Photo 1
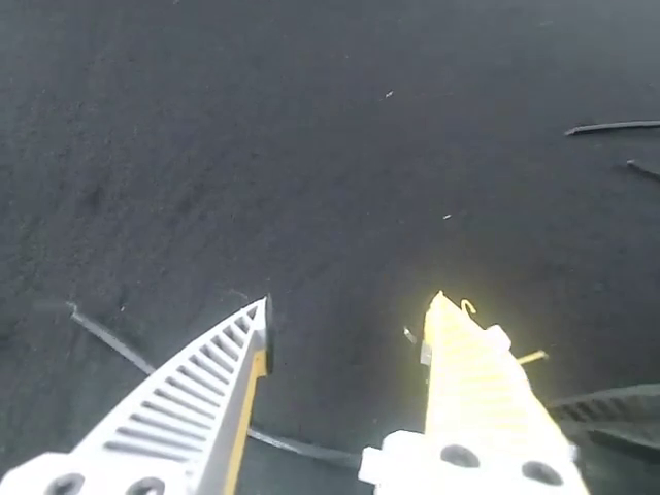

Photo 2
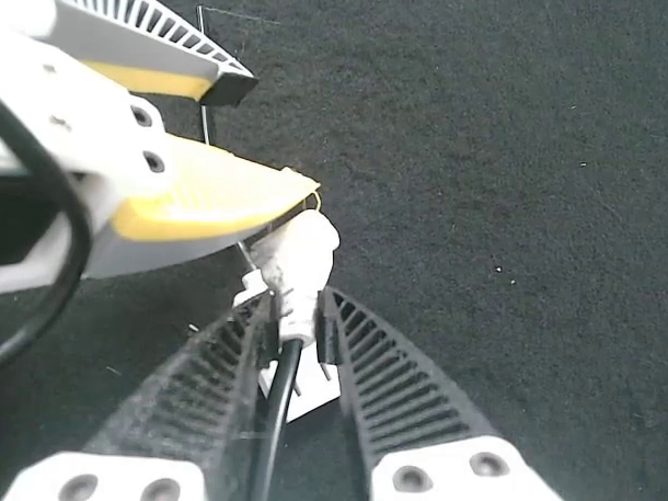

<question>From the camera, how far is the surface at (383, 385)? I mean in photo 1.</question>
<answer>The depth of the surface at (383, 385) is 0.19 m.</answer>
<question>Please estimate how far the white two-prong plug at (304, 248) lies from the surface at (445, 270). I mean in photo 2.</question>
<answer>A straight line from the white two-prong plug at (304, 248) to the surface at (445, 270) would be 0.11 m long.</answer>
